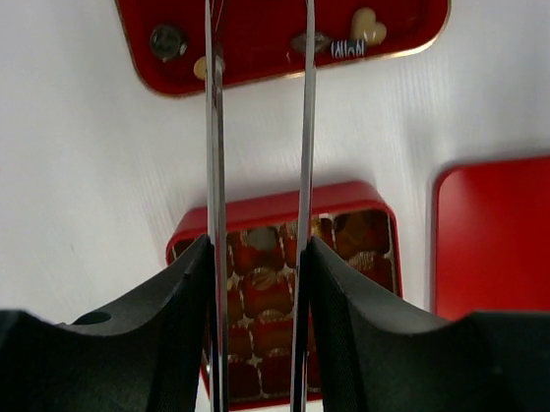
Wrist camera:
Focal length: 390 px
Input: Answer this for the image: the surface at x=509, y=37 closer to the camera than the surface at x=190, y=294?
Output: Nope.
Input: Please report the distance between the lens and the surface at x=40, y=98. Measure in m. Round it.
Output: 0.32 m.
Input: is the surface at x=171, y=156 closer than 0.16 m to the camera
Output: Nope.
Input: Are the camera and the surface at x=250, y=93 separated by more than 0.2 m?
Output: Yep.
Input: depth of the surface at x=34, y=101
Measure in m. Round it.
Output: 0.32 m.
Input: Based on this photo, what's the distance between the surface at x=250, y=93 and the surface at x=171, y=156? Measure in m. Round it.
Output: 0.09 m.
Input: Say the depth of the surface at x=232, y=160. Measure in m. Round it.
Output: 0.34 m.
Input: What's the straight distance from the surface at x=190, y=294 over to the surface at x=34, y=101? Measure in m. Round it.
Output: 0.31 m.
